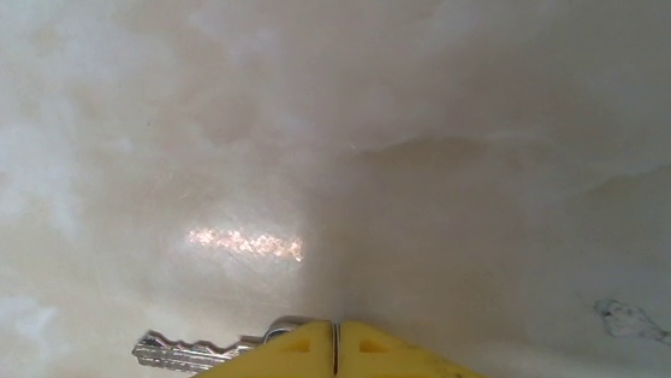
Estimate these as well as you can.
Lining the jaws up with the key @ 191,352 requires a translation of 33mm left and 13mm down.
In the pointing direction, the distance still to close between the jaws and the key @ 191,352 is 11mm.
